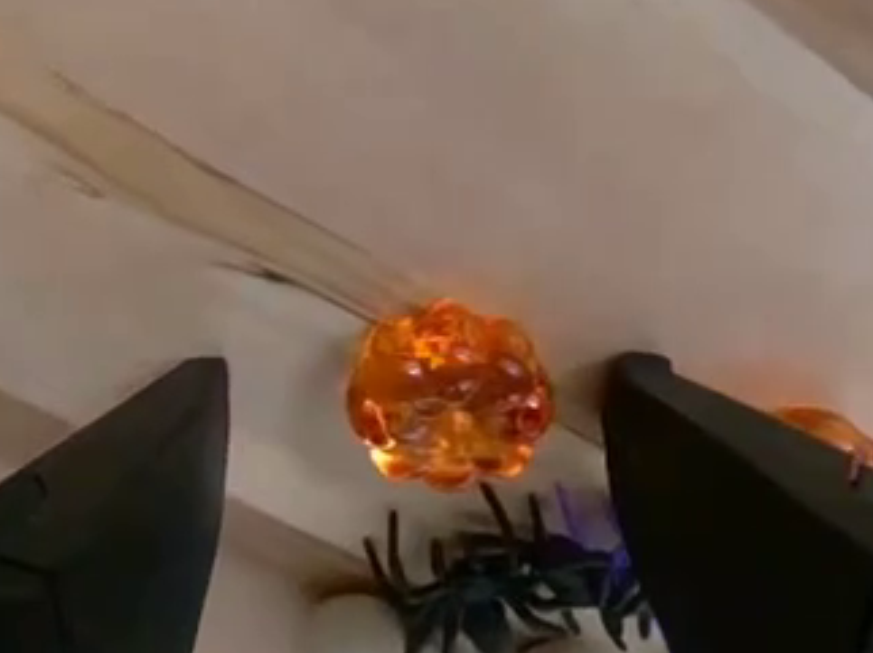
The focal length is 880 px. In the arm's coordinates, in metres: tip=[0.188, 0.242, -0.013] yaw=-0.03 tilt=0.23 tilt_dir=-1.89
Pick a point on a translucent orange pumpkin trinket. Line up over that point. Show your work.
Translucent orange pumpkin trinket: at (451, 394)
Spot straight below the gripper: (430, 387)
Error right in the picture ≈ 0.002 m
Error up in the picture ≈ 0.006 m
Picture right, in the arm's axes = (cos(yaw), sin(yaw)) = (cos(-0.03), sin(-0.03)) = (1.000, -0.030)
Picture up, in the arm's axes = (-sin(yaw), cos(yaw)) = (0.030, 1.000)
Move = error right · picture right + error up · picture up = 0.002 · (1.000, -0.030) + 0.006 · (0.030, 1.000) = (0.002, 0.006) m
Goal = tip + move = (0.188, 0.242) + (0.002, 0.006) = (0.190, 0.248) m
Length of the move = √(0.002² + 0.006²) = 0.006 m
Lined up before the move (within 0.02 m)? 0.006 < 0.02, so yes
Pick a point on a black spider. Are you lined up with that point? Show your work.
Black spider: at (470, 564)
Spot straight below the gripper: (430, 387)
Error right in the picture ≈ 0.007 m
Error up in the picture ≈ -0.027 m
Picture right, in the arm's axes = (cos(yaw), sin(yaw)) = (cos(-0.03), sin(-0.03)) = (1.000, -0.030)
Picture up, in the arm's axes = (-sin(yaw), cos(yaw)) = (0.030, 1.000)
Move = error right · picture right + error up · picture up = 0.007 · (1.000, -0.030) + (-0.027) · (0.030, 1.000) = (0.006, -0.027) m
Goal = tip + move = (0.188, 0.242) + (0.006, -0.027) = (0.194, 0.215) m
Length of the move = √(0.006² + (-0.027)²) = 0.028 m
Lined up (within 0.02 m)? 0.028 ≥ 0.02, so no
